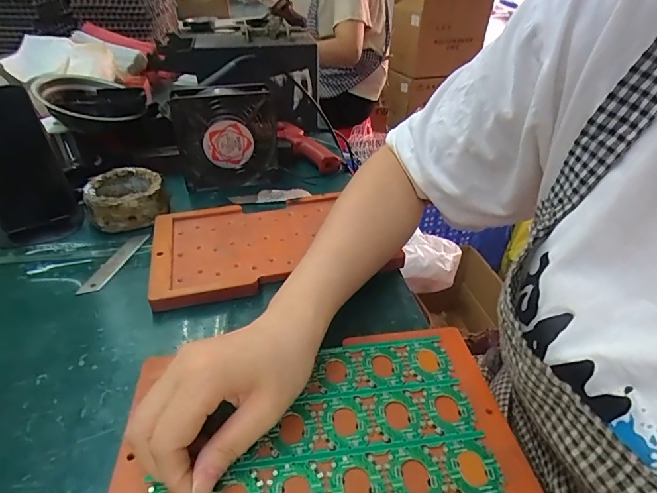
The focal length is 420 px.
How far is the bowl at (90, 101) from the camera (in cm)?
54.5
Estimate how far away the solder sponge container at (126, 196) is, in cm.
48.1
